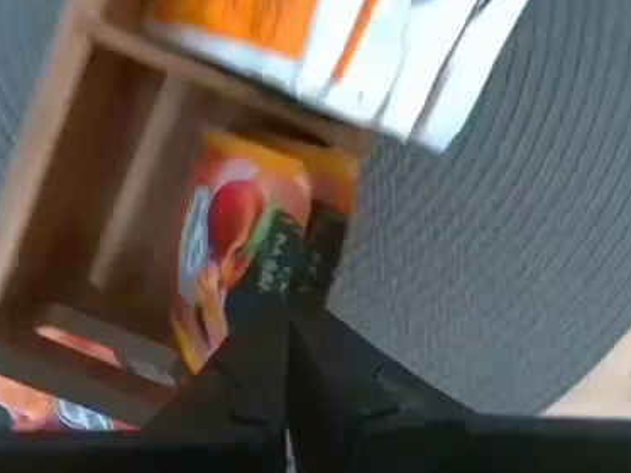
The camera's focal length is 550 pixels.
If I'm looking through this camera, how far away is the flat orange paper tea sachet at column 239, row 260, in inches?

The flat orange paper tea sachet at column 239, row 260 sits about 5 inches away.

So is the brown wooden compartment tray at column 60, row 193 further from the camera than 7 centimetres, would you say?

Yes

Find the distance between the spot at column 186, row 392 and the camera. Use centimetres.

The spot at column 186, row 392 sits about 6 centimetres away.

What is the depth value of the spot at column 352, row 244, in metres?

About 0.19 metres from the camera.

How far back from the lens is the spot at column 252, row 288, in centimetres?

About 12 centimetres from the camera.

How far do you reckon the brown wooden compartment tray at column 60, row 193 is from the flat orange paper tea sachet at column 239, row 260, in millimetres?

Best guess: 55 millimetres.

